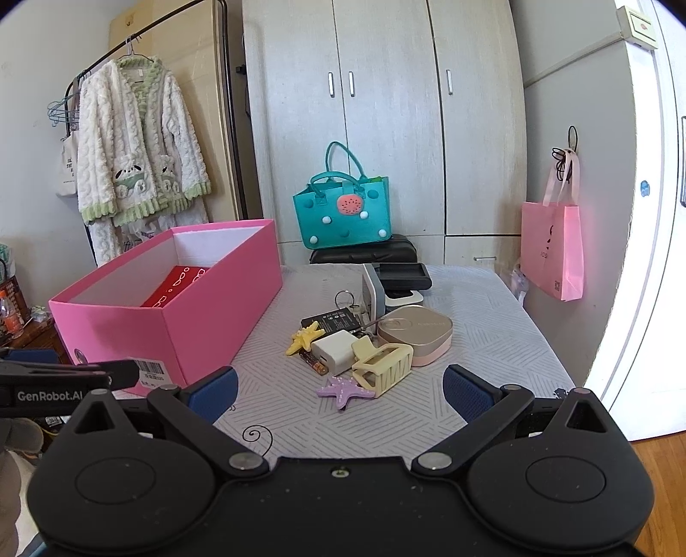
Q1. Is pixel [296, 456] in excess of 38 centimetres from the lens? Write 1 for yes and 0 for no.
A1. 0

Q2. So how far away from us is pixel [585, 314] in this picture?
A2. 68 centimetres

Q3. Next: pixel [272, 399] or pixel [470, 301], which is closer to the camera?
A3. pixel [272, 399]

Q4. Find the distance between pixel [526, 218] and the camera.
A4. 92 centimetres

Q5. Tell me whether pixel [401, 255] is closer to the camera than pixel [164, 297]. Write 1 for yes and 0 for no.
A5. 0

